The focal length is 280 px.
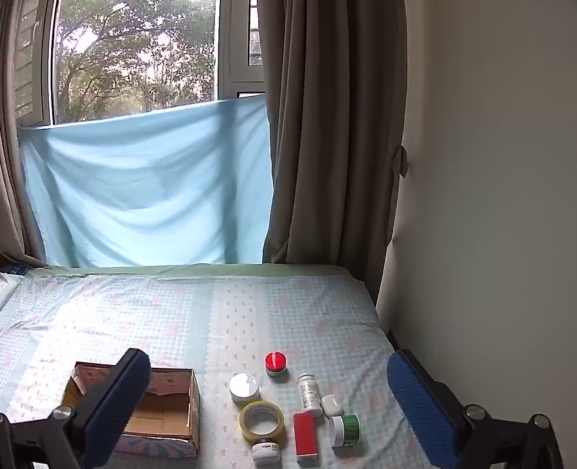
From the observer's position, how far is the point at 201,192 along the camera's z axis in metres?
1.158

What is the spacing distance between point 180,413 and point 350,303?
2.068 feet

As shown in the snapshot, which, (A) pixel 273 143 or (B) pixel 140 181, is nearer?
(A) pixel 273 143

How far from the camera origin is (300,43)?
74.7 centimetres

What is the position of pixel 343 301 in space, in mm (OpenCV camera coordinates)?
(186, 221, 912)

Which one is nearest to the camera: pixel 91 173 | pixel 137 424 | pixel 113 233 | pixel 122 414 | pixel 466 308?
pixel 122 414

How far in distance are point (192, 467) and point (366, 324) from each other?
25.30 inches

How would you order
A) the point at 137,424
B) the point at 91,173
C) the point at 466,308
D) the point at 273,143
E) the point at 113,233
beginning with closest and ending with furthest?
the point at 137,424
the point at 466,308
the point at 273,143
the point at 91,173
the point at 113,233

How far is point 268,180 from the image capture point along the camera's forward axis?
118.2cm

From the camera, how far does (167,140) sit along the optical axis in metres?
1.048

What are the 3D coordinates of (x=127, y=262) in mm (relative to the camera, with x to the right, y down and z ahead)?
(-811, 120, 1249)

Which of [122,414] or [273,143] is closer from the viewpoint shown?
[122,414]

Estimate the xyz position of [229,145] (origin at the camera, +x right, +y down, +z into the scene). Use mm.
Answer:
(-234, -369, 1095)

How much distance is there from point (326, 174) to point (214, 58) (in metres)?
0.681

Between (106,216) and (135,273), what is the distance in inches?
15.29

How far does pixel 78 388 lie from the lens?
44.8 centimetres

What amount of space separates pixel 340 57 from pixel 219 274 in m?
0.888

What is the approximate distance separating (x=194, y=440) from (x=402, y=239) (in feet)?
3.023

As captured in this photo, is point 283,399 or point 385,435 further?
point 283,399

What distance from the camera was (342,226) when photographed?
1.099 meters

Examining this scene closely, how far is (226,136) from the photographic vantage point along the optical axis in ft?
3.538

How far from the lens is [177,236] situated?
1.223 m

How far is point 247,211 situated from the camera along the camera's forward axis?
1.232 m
